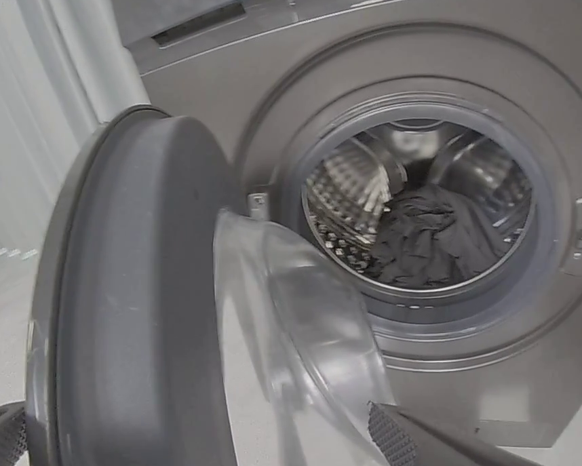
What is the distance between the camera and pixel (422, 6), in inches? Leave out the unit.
10.7
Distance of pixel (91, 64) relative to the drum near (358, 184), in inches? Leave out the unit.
35.5
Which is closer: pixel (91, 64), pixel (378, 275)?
pixel (378, 275)
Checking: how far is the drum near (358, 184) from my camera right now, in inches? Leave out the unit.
27.7
